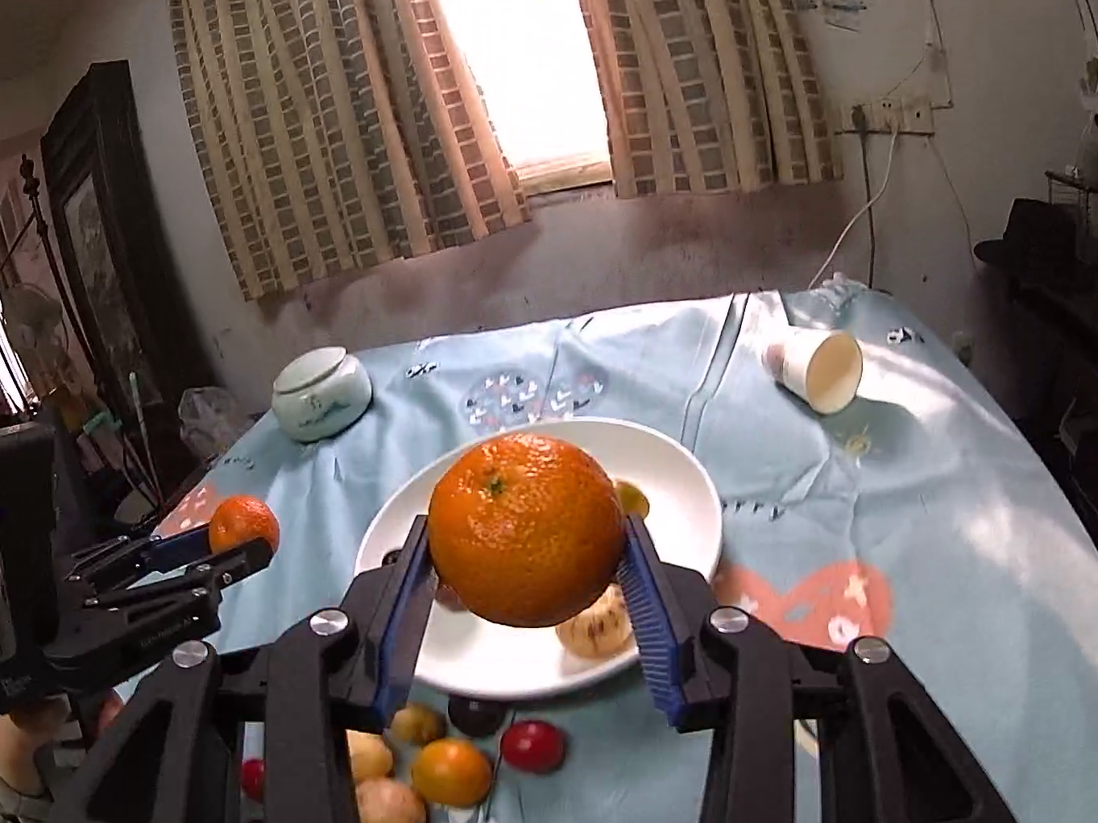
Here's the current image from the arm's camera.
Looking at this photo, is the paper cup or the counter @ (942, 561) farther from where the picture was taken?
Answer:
The paper cup.
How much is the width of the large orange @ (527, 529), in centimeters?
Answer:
4.2 cm.
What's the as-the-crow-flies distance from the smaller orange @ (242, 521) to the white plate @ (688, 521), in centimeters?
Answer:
27.5 cm.
